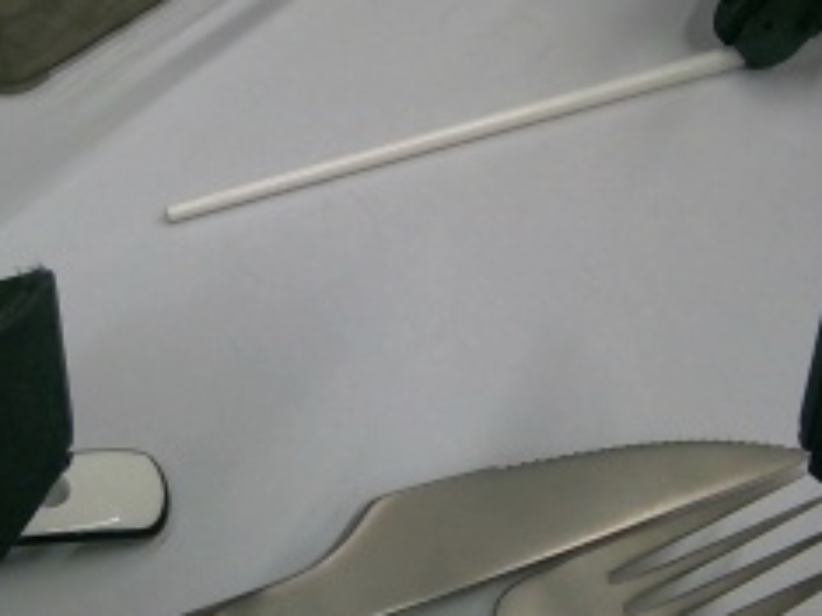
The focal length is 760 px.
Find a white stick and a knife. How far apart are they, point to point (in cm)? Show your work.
White stick: pixel (708, 64), depth ≈ 27.1 cm
Knife: pixel (473, 526), depth ≈ 14.5 cm
Gap in the image plane ≈ 15.7 cm
Depth gap = 27.1 - 14.5 = 12.6 cm
Total distance = √(gap in the image plane² + depth gap²) = √(15.7² + 12.6²) = 20.1 cm
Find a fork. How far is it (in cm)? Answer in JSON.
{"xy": [592, 614], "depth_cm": 13.7}
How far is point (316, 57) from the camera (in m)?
0.249
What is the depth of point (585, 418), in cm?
16.7
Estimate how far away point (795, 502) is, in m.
0.159
